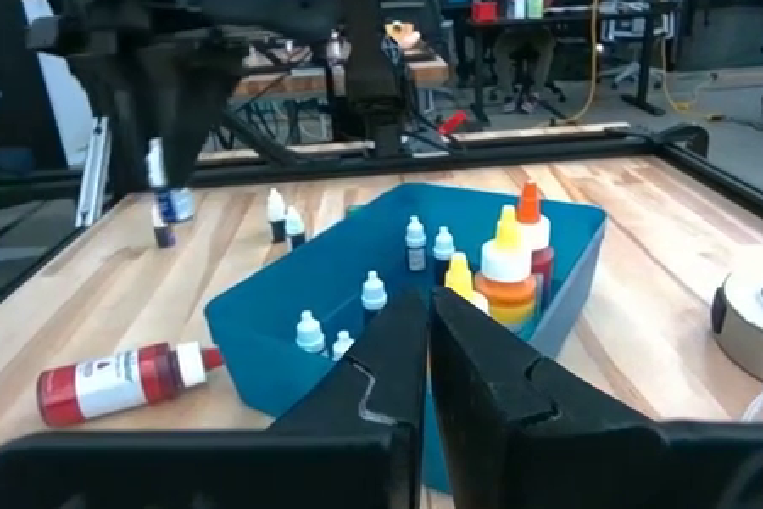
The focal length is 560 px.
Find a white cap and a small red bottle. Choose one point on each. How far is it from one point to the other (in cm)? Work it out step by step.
White cap: pixel (307, 328), depth ≈ 34.7 cm
Small red bottle: pixel (89, 389), depth ≈ 33.0 cm
Difference across the image ≈ 13.3 cm
Depth difference = 34.7 − 33.0 = 1.7 cm
Distance = √(difference across the image² + depth difference²) = √(13.3² + 1.7²) = 13.4 cm
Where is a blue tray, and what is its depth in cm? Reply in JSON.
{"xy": [311, 282], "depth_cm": 40.9}
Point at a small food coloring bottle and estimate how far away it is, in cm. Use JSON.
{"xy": [416, 233], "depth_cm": 48.4}
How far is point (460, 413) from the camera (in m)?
0.082
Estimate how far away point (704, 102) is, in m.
3.741
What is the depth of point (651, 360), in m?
0.360
